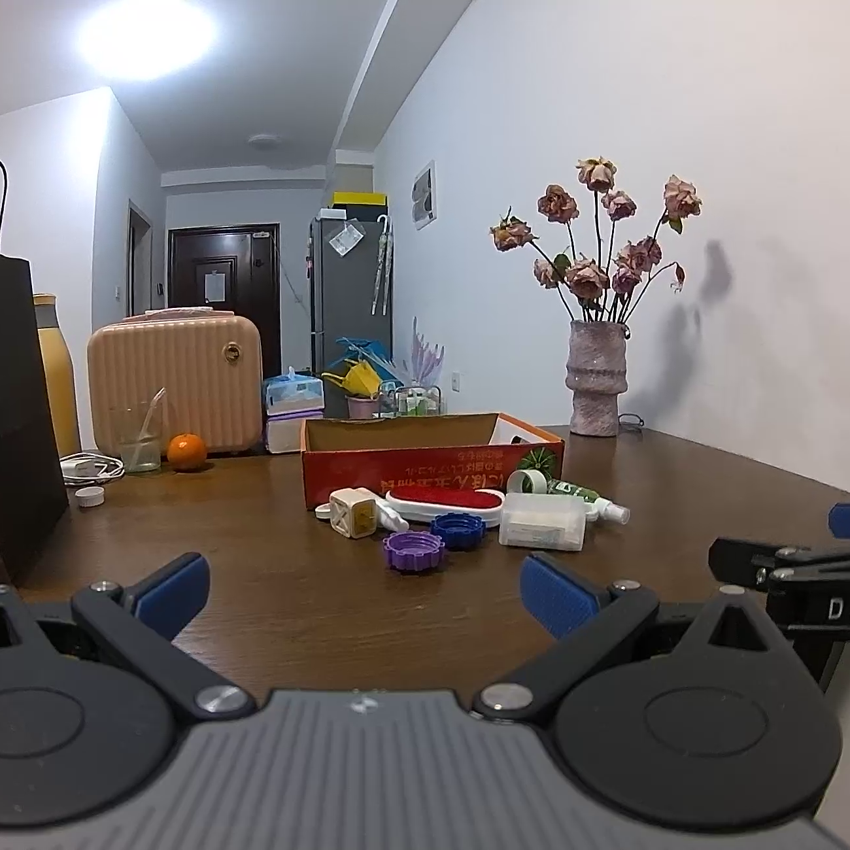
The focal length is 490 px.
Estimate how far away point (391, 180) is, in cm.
318.6
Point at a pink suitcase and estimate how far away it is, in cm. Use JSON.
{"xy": [206, 361], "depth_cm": 77.3}
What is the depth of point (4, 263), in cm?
41.0
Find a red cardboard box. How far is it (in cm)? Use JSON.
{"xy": [458, 452], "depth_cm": 57.3}
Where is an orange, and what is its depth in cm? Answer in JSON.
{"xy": [189, 452], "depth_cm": 71.9}
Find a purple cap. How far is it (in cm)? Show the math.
Position in the image: (410, 550)
Edge pixels: (385, 551), (443, 551)
Span in pixels = 443 − 385 = 58 px
True span ≈ 5.1 cm
Depth = focal length × true span ÷ span in pixels = 490 × 5.1 ÷ 58 = 43.1 cm
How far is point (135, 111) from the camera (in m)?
2.736
